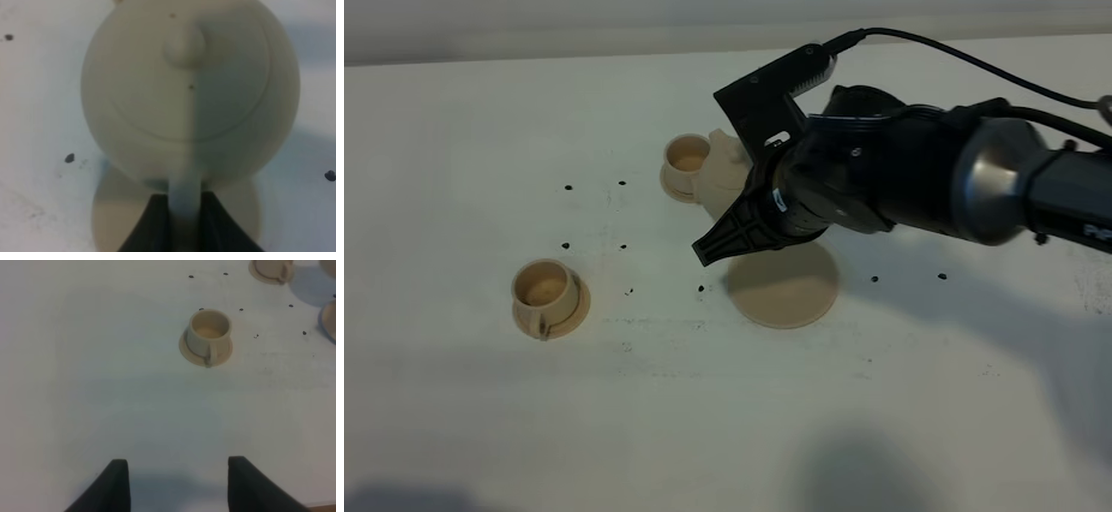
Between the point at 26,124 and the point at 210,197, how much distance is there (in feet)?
0.56

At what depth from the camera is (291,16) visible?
0.27 m

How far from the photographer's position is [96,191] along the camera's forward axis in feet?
0.75

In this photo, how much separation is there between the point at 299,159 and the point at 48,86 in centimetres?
19.0

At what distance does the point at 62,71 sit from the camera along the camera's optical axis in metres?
0.24

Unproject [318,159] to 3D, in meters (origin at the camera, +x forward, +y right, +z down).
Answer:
(0.254, 0.113, 0.025)

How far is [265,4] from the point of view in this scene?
268 millimetres

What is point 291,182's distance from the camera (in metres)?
0.25

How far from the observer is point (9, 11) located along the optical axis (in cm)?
24.3

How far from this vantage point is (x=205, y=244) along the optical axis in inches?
3.80

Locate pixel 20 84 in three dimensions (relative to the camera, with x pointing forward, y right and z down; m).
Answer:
(0.237, -0.103, -0.029)

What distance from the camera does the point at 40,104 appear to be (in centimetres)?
23.7

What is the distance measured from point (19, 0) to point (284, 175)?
231 millimetres

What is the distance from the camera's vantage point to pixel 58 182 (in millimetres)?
231

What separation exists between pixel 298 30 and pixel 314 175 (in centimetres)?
11.3

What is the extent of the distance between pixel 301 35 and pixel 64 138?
0.20m

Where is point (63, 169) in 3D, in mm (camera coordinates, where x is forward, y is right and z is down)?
(232, -72, 30)

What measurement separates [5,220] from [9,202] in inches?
0.46
